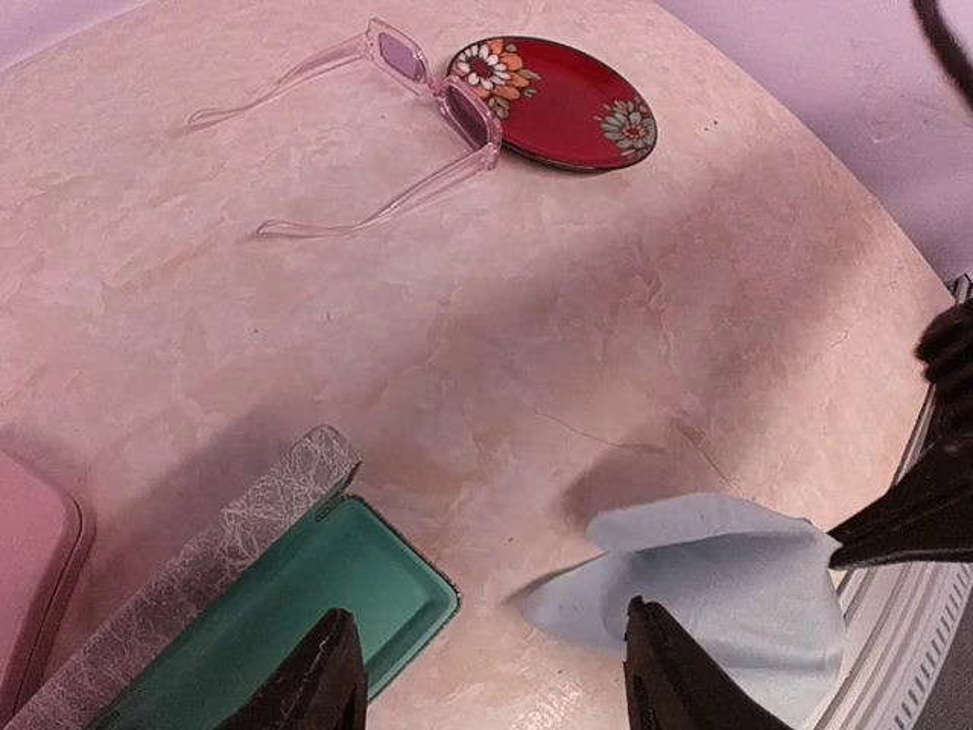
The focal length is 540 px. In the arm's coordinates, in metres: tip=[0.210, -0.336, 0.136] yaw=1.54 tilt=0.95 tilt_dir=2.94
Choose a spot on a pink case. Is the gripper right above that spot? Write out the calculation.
Pink case: at (46, 531)
Where the gripper would land: (426, 626)
Error right in the picture ≈ -0.158 m
Error up in the picture ≈ 0.017 m
Picture right, in the arm's axes = (cos(yaw), sin(yaw)) = (cos(1.54), sin(1.54)) = (0.031, 1.000)
Picture up, in the arm's axes = (-sin(yaw), cos(yaw)) = (-1.000, 0.031)
Move = error right * picture right + error up * picture up = -0.158 * (0.031, 1.000) + 0.017 * (-1.000, 0.031) = (-0.022, -0.157) m
Target = tip + move = (0.210, -0.336) + (-0.022, -0.157) = (0.188, -0.493) m
Distance to move = sqrt((-0.022)^2 + (-0.157)^2) = 0.159 m
Lined up (within 0.02 m)? 0.159 >= 0.02, so no
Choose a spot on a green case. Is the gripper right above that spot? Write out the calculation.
Green case: at (339, 558)
Where the gripper would land: (426, 626)
Error right in the picture ≈ -0.035 m
Error up in the picture ≈ 0.026 m
Picture right, in the arm's axes = (cos(yaw), sin(yaw)) = (cos(1.54), sin(1.54)) = (0.031, 1.000)
Picture up, in the arm's axes = (-sin(yaw), cos(yaw)) = (-1.000, 0.031)
Move = error right * picture right + error up * picture up = -0.035 * (0.031, 1.000) + 0.026 * (-1.000, 0.031) = (-0.027, -0.034) m
Target = tip + move = (0.210, -0.336) + (-0.027, -0.034) = (0.183, -0.370) m
Distance to move = sqrt((-0.027)^2 + (-0.034)^2) = 0.043 m
Lined up (within 0.02 m)? 0.043 >= 0.02, so no
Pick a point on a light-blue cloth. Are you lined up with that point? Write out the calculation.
Light-blue cloth: at (738, 569)
Where the gripper would land: (426, 626)
Error right in the picture ≈ 0.103 m
Error up in the picture ≈ 0.013 m
Picture right, in the arm's axes = (cos(yaw), sin(yaw)) = (cos(1.54), sin(1.54)) = (0.031, 1.000)
Picture up, in the arm's axes = (-sin(yaw), cos(yaw)) = (-1.000, 0.031)
Move = error right * picture right + error up * picture up = 0.103 * (0.031, 1.000) + 0.013 * (-1.000, 0.031) = (-0.010, 0.103) m
Target = tip + move = (0.210, -0.336) + (-0.010, 0.103) = (0.200, -0.233) m
Distance to move = sqrt((-0.010)^2 + 0.103^2) = 0.103 m
Lined up (within 0.02 m)? 0.103 >= 0.02, so no
